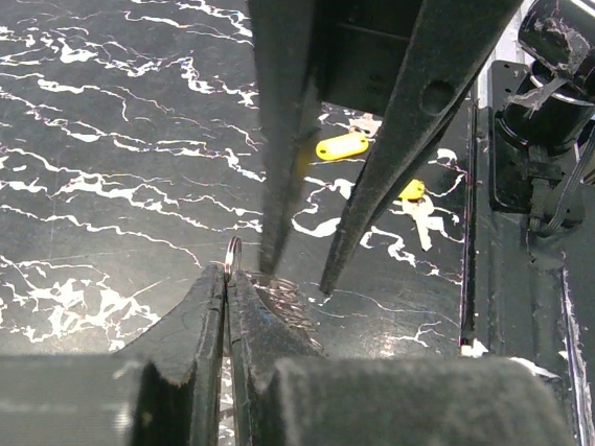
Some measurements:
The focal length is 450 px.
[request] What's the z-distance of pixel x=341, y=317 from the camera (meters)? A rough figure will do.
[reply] approx. 0.33 meters
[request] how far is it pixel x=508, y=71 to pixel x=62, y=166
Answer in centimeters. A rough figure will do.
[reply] approx. 45 centimeters
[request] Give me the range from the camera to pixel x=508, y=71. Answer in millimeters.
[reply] approx. 493 millimeters
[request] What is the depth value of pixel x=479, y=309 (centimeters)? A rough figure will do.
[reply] approx. 35 centimeters
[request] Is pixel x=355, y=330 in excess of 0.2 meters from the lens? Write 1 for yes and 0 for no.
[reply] 1
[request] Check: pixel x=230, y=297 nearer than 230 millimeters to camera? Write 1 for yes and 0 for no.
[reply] 1
